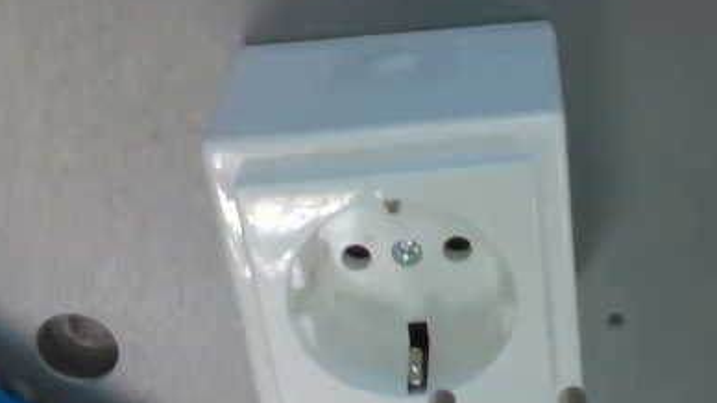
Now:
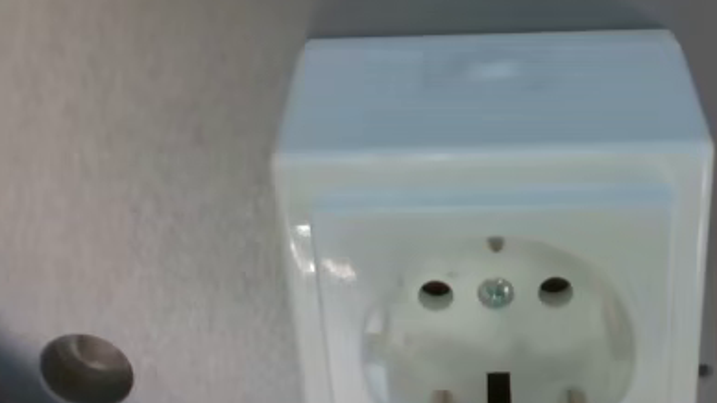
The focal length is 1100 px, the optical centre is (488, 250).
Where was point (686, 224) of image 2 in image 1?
[548, 183]
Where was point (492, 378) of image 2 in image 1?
[412, 327]
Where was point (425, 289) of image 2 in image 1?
[348, 252]
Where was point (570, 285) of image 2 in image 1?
[469, 243]
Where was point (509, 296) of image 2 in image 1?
[418, 255]
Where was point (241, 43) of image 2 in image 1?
[186, 53]
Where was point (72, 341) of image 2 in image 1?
[65, 321]
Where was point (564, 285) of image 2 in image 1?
[465, 243]
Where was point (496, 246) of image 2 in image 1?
[392, 208]
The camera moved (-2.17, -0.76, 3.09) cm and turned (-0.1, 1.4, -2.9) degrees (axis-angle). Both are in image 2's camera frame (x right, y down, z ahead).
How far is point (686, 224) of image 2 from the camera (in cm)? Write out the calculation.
Match in image 1: (548, 183)
Lens distortion: small
Corrected for the turn = (548, 183) rotated by (0.1, -1.4, 2.9) degrees = (524, 184)
Shift in x = 524 - 686 = -162 px
Pixels from centre = 524 - 488 = 36 px
Depth = (focal length * move right - pixels from centre * move ahead) / shift = (1100 * (-2.17) - 36 * 3.09) / (-162) = (-2387 - 111.24) / (-162) = -2498.24 / (-162) = 15.4 cm
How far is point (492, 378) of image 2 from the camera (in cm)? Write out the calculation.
Match in image 1: (412, 327)
Lens distortion: small
Corrected for the turn = (412, 327) rotated by (0.1, -1.4, 2.9) degrees = (381, 321)
Shift in x = 381 - 492 = -111 px
Pixels from centre = 381 - 488 = -107 px
Depth = (focal length * move right - pixels from centre * move ahead) / shift = (1100 * (-2.17) - (-107) * 3.09) / (-111) = (-2387 - (-330.63)) / (-111) = -2056.37 / (-111) = 18.5 cm
